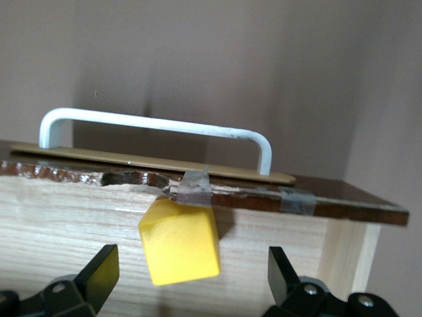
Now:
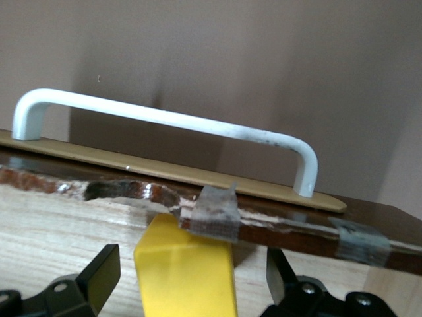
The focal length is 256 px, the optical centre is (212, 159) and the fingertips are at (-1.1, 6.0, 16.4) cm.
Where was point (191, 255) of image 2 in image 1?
[182, 223]
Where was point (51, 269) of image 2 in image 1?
[71, 253]
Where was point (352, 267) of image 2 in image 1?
[312, 230]
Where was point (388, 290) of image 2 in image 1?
[337, 245]
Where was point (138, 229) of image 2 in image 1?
[139, 214]
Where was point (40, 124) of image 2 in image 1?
[58, 136]
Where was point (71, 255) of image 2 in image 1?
[87, 240]
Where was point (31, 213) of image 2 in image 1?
[52, 208]
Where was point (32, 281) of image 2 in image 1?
[56, 264]
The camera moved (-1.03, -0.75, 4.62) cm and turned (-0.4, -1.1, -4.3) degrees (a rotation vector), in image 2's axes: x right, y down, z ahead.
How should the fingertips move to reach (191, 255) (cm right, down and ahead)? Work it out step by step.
Same point in image 1: (182, 223)
Lens distortion: small
Corrected for the turn = (182, 223) rotated by (0.4, 1.1, 4.3) degrees = (182, 219)
Shift in y = 219 − 255 = -36 px
Pixels from centre = 219 − 159 = 60 px
Depth = (focal length × move down − pixels from centre × move ahead) / shift = (256 × (-0.75) − 60 × 4.62) / (-36) = (-192 − 277.2) / (-36) = -469.2 / (-36) = 13.0 cm
Right of the camera = (x − centre x) × depth / focal length = (191 − 212) × 13.0 / 256 = -1.1 cm
Down from the camera = (y − centre y) × depth / focal length = (255 − 159) × 13.0 / 256 = 4.9 cm
Offset = (right, down, depth) − fingertips = (-1.1, 4.9, 13.0) − (-1.1, 6.0, 16.4) = (0.0, -1.1, -3.4) cm
Between the fingers? maybe
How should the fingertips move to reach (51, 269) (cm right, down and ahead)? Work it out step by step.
Same point in image 1: (71, 253)
Lens distortion: small
Corrected for the turn = (71, 253) rotated by (0.4, 1.1, 4.3) degrees = (71, 240)
Shift in y = 240 − 269 = -29 px
Pixels from centre = 240 − 159 = 81 px
Depth = (focal length × move down − pixels from centre × move ahead) / shift = (256 × (-0.75) − 81 × 4.62) / (-29) = (-192 − 374.22) / (-29) = -566.22 / (-29) = 19.5 cm
Right of the camera ≈ -12.5 cm
Down from the camera ≈ 8.5 cm
Offset = (right, down, depth) − fingertips = (-12.5, 8.5, 19.5) − (-1.1, 6.0, 16.4) = (-11.4, 2.5, 3.1) cm
Between the fingers? no
